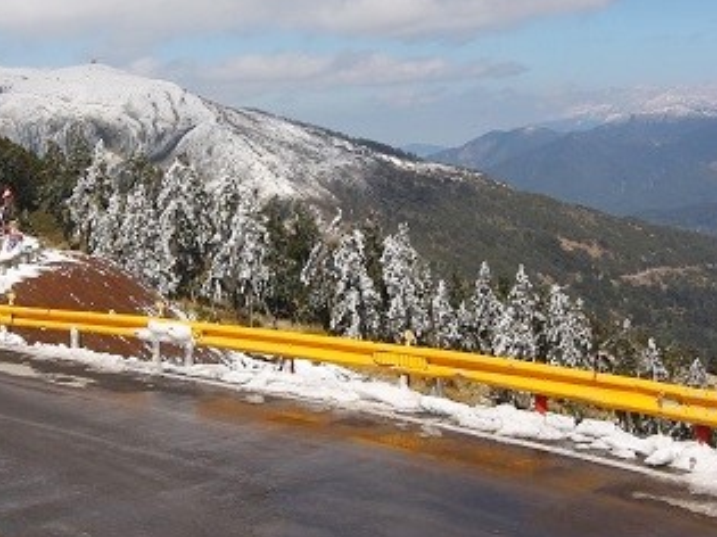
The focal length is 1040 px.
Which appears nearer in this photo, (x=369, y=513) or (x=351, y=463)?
(x=369, y=513)

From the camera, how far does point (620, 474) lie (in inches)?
383

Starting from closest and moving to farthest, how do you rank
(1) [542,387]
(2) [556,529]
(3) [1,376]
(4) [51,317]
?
(2) [556,529] < (1) [542,387] < (3) [1,376] < (4) [51,317]

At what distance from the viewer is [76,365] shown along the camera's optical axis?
56.5ft

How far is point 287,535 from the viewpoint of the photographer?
25.5 feet

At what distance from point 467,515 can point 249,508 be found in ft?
5.75

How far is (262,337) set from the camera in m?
15.7

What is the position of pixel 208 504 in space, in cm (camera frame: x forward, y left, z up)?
(861, 126, -197)

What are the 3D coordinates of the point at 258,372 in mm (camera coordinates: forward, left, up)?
(15725, 1536, -1576)

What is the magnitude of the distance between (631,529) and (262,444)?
13.8 ft

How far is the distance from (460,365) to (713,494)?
4.96 metres

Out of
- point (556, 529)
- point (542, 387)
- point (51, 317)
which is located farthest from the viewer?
point (51, 317)

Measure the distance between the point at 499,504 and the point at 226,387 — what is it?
22.0 ft

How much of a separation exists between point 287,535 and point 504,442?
3.88 metres

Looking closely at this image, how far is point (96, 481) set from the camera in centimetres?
935

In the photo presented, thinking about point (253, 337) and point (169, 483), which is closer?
point (169, 483)

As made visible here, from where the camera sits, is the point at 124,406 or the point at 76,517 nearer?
the point at 76,517

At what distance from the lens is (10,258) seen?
41.0m

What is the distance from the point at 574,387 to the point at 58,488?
229 inches

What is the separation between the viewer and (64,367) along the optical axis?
16.9m

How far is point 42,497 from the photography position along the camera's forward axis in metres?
8.80

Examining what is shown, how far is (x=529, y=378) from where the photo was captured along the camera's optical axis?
12.2 meters

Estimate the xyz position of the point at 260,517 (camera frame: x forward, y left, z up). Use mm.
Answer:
(8247, 786, -1979)
